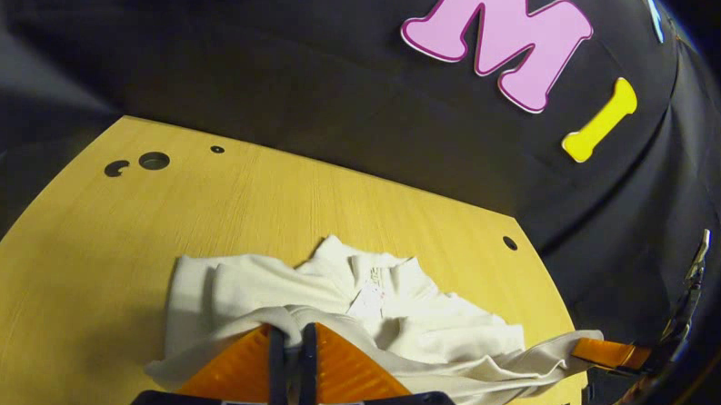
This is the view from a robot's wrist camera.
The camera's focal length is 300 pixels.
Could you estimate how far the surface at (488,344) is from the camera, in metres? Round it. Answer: about 0.37 metres
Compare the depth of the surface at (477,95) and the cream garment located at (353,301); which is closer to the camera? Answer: the cream garment located at (353,301)
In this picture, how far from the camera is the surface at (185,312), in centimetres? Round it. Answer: about 24 centimetres
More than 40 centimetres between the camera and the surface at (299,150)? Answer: yes
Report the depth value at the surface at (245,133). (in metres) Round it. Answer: about 0.52 metres
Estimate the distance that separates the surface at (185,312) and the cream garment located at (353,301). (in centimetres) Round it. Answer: about 21 centimetres
